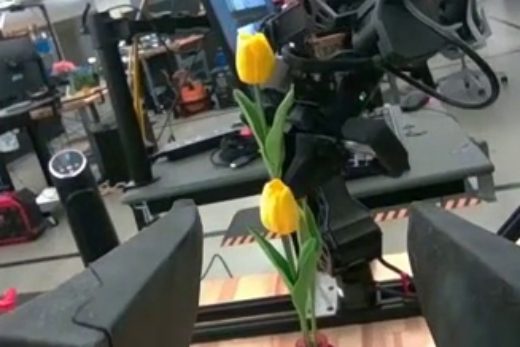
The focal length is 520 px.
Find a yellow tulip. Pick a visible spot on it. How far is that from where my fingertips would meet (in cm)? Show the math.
Where the fingertips would meet: at (308, 223), depth ~ 11.0 cm
Yellow tulip: at (279, 207), depth ~ 44.2 cm
Forward = object depth - fingertip depth = 44.2 - 11.0 = 33.2 cm
Right of the fingertips ~ 0.6 cm
Down from the fingertips ~ 4.4 cm
Total distance = sqrt(forward**2 + right**2 + down**2) = sqrt(33.2**2 + 0.6**2 + 4.4**2) = 33.5 cm
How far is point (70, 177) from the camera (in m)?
1.608
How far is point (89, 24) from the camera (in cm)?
111.4
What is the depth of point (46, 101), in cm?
414.0
